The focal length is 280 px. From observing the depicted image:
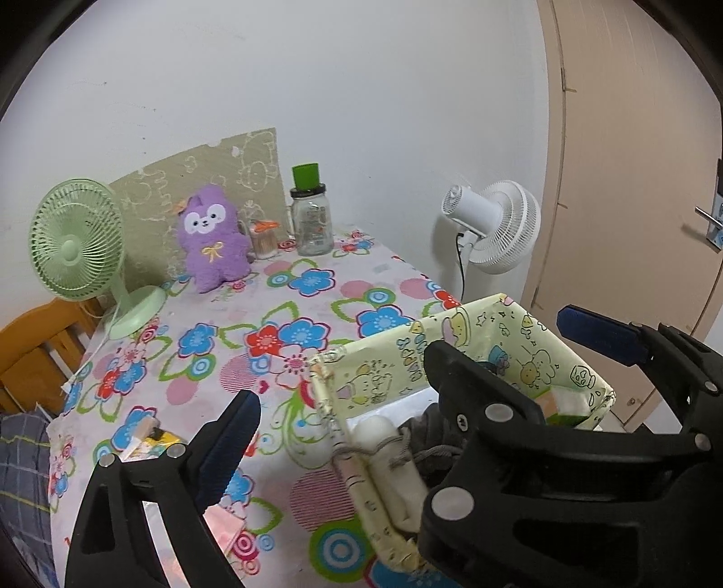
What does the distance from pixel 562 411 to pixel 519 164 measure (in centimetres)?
108.2

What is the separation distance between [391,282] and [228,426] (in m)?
0.409

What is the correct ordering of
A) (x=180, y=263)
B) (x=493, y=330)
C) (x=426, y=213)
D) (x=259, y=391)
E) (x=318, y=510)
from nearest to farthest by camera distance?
(x=318, y=510) → (x=493, y=330) → (x=259, y=391) → (x=180, y=263) → (x=426, y=213)

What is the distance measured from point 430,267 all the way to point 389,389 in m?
0.765

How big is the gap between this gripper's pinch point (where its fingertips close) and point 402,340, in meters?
0.099

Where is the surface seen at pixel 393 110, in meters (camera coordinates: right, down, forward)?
(0.078, -0.542, 0.586)

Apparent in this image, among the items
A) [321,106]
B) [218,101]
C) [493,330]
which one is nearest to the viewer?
[493,330]

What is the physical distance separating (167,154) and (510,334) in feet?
2.310

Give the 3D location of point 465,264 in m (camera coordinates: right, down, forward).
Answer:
(0.300, -0.154, 0.779)

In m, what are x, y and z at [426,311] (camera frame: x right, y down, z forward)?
(0.090, -0.006, 0.398)

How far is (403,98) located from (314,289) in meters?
0.580

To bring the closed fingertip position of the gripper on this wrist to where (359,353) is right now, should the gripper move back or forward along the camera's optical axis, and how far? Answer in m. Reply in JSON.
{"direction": "forward", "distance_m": 0.081}

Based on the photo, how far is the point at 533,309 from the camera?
4.073 ft

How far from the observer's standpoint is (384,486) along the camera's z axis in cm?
14.5

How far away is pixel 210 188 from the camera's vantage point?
0.496 m

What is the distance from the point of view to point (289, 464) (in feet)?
0.754

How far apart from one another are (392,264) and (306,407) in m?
0.325

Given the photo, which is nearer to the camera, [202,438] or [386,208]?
[202,438]

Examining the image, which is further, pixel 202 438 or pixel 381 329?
pixel 381 329

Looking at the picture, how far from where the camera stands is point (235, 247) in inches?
19.66

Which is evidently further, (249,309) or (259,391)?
(249,309)

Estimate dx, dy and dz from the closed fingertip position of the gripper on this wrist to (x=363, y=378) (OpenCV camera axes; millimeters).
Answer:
(0, 17, 97)

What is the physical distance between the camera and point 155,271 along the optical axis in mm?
536

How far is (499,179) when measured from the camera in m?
0.860

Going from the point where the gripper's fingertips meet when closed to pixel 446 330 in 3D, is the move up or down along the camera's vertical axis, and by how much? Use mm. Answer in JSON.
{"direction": "up", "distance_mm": 22}

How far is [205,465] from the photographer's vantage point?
67 mm

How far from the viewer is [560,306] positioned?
1066 millimetres
